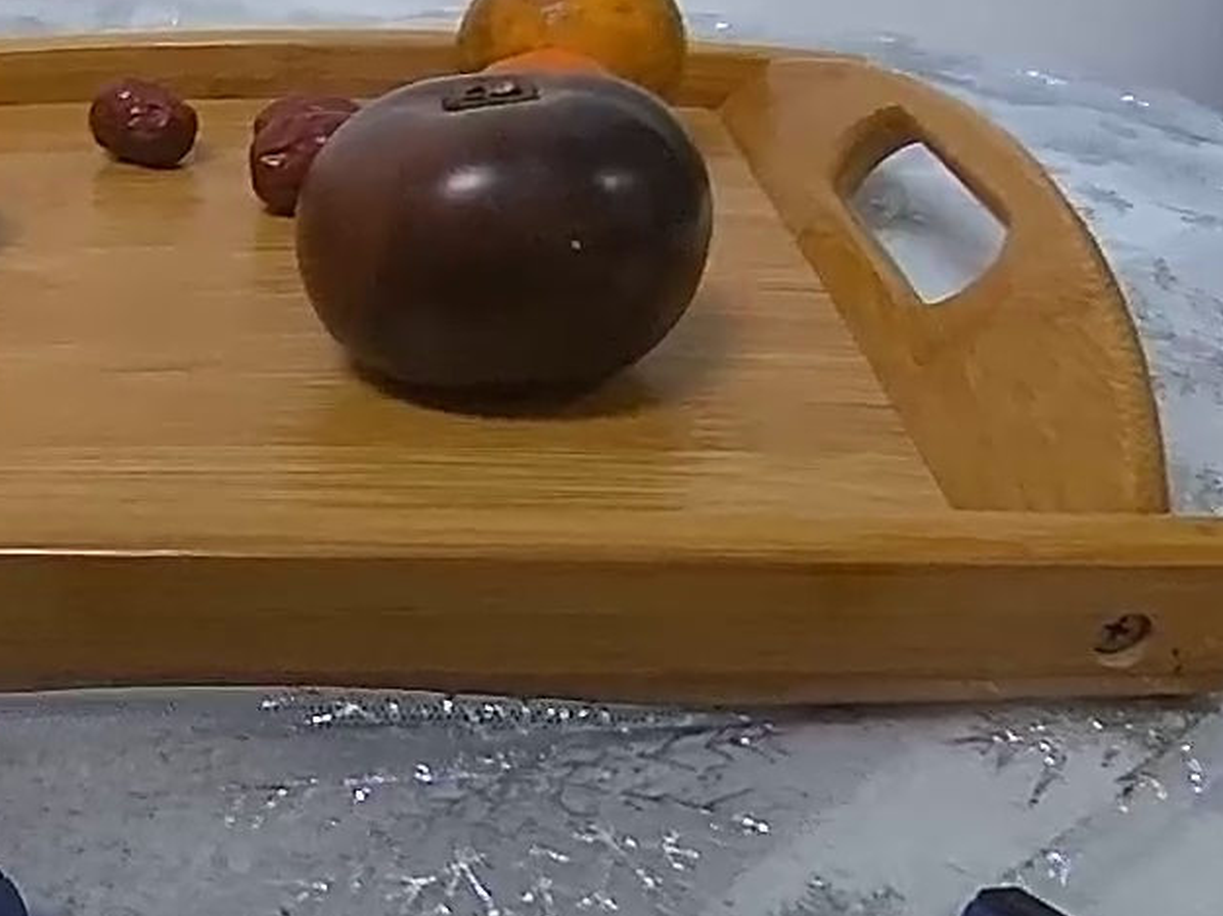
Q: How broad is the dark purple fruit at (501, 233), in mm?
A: Maybe 62 mm.
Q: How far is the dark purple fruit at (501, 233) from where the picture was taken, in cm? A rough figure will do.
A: 20 cm.
